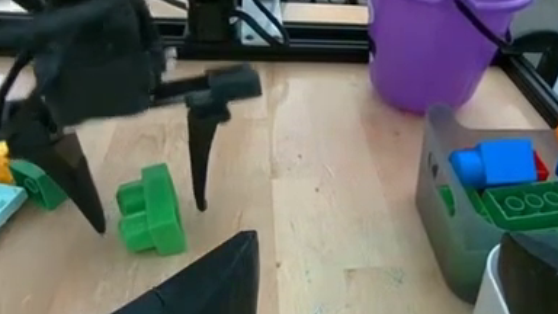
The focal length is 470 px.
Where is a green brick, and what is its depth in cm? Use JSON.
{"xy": [47, 195], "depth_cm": 34.1}
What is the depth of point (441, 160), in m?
0.323
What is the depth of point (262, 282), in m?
0.315
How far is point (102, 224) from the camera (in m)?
0.325
